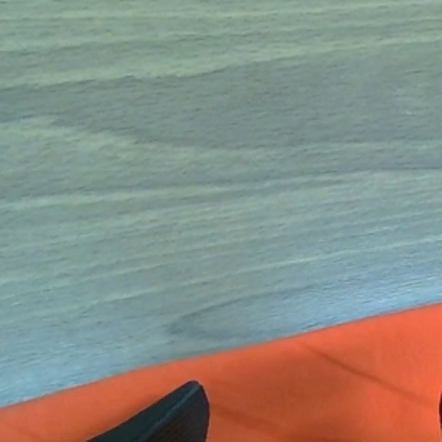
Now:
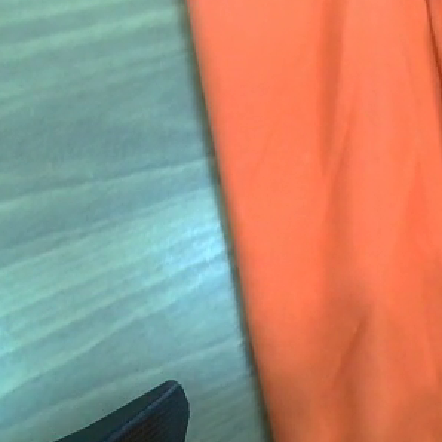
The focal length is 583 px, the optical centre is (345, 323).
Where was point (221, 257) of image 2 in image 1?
out of view
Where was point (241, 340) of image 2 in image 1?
out of view
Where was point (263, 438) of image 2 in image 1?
out of view
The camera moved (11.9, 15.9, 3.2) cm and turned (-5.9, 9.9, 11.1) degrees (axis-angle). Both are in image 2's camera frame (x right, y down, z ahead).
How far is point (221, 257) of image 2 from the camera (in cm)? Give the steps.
Match in image 1: out of view, so can't triangulate
Depth by eye ~ 18.3 cm
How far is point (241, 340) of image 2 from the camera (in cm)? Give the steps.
Match in image 1: out of view, so can't triangulate
Depth by eye ~ 18.3 cm
